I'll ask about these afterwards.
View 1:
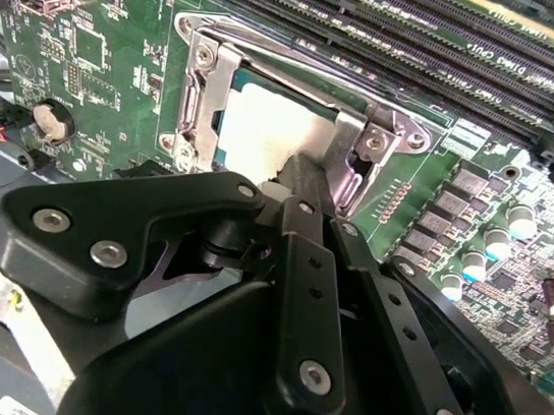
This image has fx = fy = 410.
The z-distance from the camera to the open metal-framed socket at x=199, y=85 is 15.7 centimetres.
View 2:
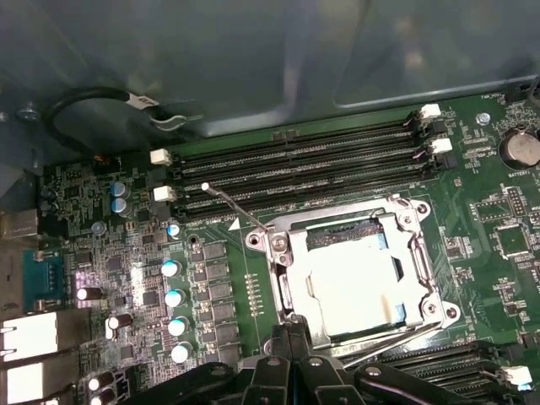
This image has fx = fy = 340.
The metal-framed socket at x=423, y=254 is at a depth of 17.5 centimetres.
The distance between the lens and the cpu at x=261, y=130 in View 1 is 15.5 centimetres.
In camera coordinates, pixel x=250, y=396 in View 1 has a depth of 6.6 centimetres.
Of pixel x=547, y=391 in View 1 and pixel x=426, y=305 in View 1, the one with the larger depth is pixel x=547, y=391 in View 1.
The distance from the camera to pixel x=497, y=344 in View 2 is 16.0 centimetres.
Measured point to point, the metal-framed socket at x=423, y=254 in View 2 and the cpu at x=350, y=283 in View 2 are 4.4 centimetres apart.
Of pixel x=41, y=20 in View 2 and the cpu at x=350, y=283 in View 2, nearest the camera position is pixel x=41, y=20 in View 2.
